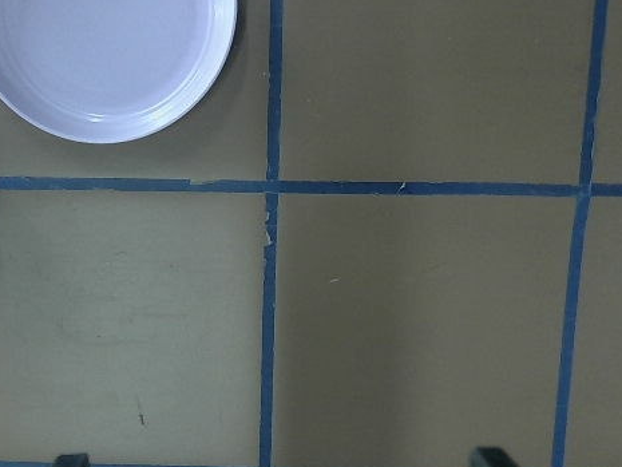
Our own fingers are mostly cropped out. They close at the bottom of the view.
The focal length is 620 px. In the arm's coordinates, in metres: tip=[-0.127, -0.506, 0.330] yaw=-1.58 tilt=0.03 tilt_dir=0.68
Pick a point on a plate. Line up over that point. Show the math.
Plate: pixel (99, 20)
Spot straight below the gripper: (254, 277)
Gap right in the picture ≈ -0.114 m
Gap up in the picture ≈ 0.201 m
Picture right, in the arm's axes = (cos(yaw), sin(yaw)) = (cos(-1.58), sin(-1.58)) = (-0.009, -1.000)
Picture up, in the arm's axes = (-sin(yaw), cos(yaw)) = (1.000, -0.009)
Move = gap right × picture right + gap up × picture up = -0.114 × (-0.009, -1.000) + 0.201 × (1.000, -0.009) = (0.202, 0.112) m
New position = tip + move = (-0.127, -0.506) + (0.202, 0.112) = (0.075, -0.394) m
Length of the move = √(0.202² + 0.112²) = 0.231 m
Already lined up (within 0.02 m)? 0.231 ≥ 0.02, so no
